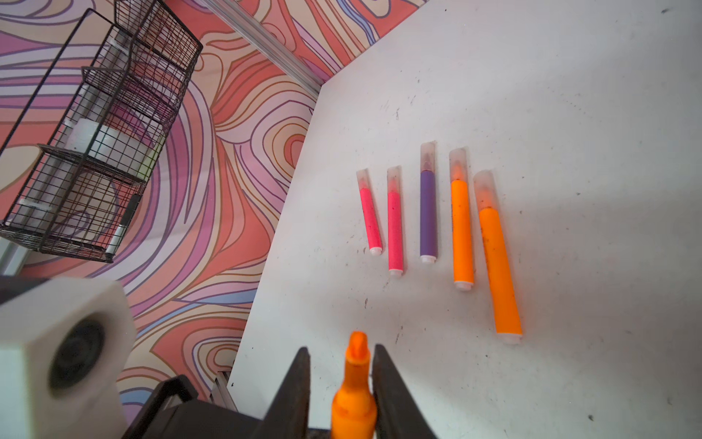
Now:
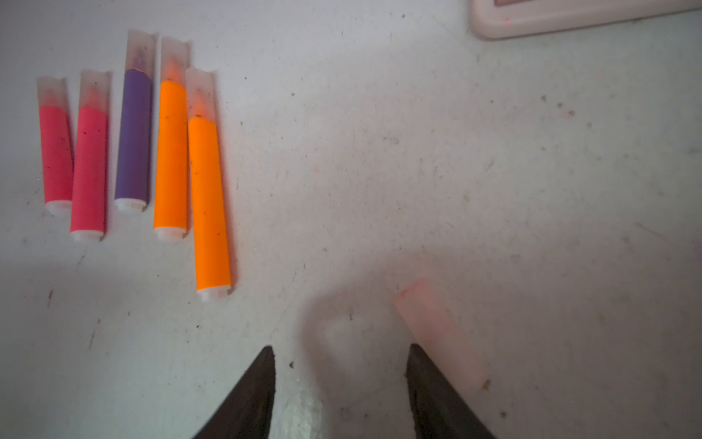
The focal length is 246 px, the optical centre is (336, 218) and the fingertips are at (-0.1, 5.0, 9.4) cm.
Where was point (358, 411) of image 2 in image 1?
out of view
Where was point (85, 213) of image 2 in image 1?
[395, 258]
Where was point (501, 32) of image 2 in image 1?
out of view
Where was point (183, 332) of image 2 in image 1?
[473, 356]
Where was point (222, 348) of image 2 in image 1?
[511, 379]
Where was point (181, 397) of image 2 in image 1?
[474, 401]
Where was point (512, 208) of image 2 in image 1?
out of view
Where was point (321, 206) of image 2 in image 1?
[621, 294]
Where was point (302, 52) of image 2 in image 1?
[588, 159]
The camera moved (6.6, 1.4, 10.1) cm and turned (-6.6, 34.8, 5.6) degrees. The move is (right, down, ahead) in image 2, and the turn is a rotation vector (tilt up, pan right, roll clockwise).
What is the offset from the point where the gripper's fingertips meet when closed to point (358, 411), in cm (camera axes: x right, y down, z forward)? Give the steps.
In image 1: out of view, so can't triangulate
Depth ~ 10.0 cm
Right of the camera ~ 0.9 cm
Down from the camera ~ 7.3 cm
From the fingertips = (right, down, depth) - fingertips = (0.9, 7.3, 10.0) - (-0.1, 5.0, 9.4) = (1.0, 2.3, 0.6) cm
Is that point where the fingertips would close? no
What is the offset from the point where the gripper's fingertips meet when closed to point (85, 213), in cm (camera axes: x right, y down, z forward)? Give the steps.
In image 1: (395, 258)
Lens distortion: small
Corrected for the turn = (395, 258) rotated by (6.6, -34.8, -5.6) degrees = (243, 231)
Parallax in x = 243 - 85 = 158 px
Pixels from centre = 243 - 336 = -93 px
Depth = (focal length * move right - pixels from centre * move ahead) / parallax = (246 * 6.6 - (-93) * 10.1) / 158 = (1623.6 - (-939.3)) / 158 = 2562.9 / 158 = 16.2 cm
Right of the camera = (x - centre x) * depth / focal length = (85 - 336) * 16.2 / 246 = -16.5 cm
Down from the camera = (y - centre y) * depth / focal length = (213 - 218) * 16.2 / 246 = -0.3 cm
From the fingertips = (right, down, depth) - fingertips = (-16.5, -0.3, 16.2) - (-0.1, 5.0, 9.4) = (-16.4, -5.3, 6.8) cm
Is that point where the fingertips would close? no
